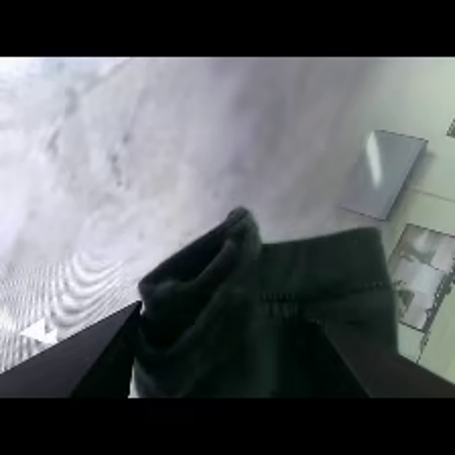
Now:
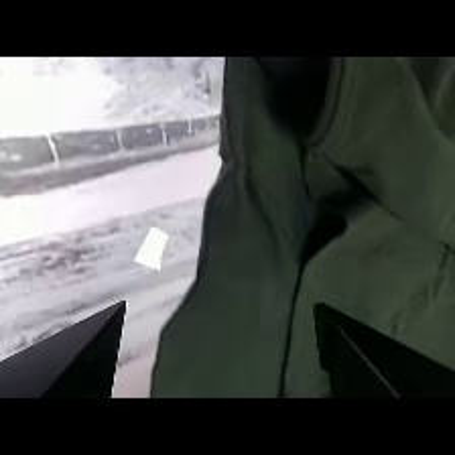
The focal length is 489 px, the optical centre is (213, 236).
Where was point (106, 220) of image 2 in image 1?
out of view
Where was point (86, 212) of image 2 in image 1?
out of view
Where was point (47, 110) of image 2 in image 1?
out of view
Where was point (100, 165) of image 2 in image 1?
out of view
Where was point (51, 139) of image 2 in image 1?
out of view
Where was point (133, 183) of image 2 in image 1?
out of view
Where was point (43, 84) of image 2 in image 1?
out of view
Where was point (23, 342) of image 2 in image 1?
out of view
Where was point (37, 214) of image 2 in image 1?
out of view
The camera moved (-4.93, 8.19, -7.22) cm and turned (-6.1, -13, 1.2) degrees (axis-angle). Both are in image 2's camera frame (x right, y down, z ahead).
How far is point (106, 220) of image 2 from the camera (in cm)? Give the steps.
Match in image 1: out of view, so can't triangulate
Depth: about 21.2 cm
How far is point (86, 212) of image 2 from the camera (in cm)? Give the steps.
Match in image 1: out of view, so can't triangulate
Depth: about 20.5 cm
